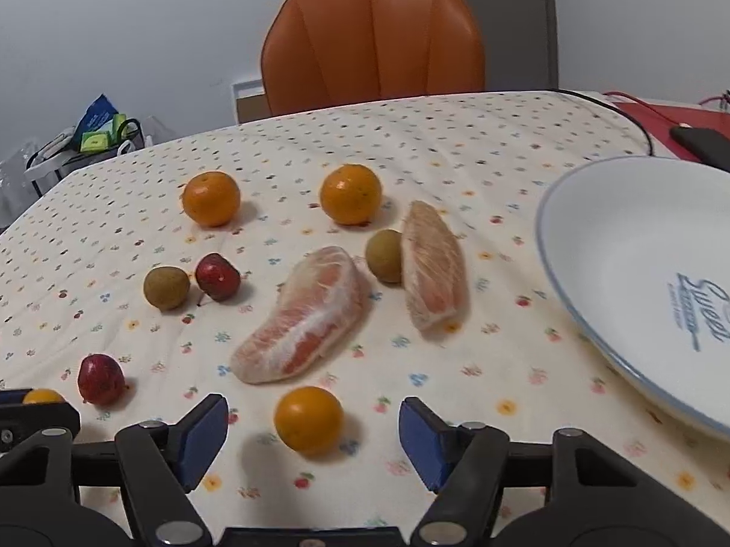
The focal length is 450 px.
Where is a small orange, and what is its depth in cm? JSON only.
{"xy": [309, 419], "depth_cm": 15.8}
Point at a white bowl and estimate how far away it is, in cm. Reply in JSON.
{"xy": [601, 237], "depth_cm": 20.3}
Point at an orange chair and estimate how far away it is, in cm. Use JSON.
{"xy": [375, 45], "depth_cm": 87.8}
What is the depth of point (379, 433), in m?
0.167
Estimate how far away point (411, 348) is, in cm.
19.7
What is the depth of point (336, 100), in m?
0.950
